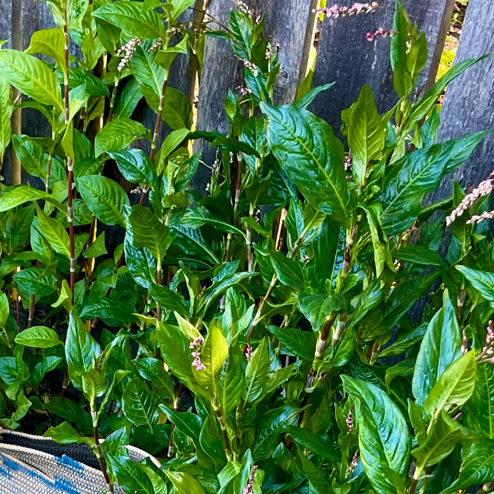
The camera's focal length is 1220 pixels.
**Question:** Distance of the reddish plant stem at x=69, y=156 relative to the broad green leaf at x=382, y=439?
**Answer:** 0.58 meters

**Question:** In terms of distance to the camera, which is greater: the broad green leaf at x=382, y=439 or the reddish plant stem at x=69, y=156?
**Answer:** The reddish plant stem

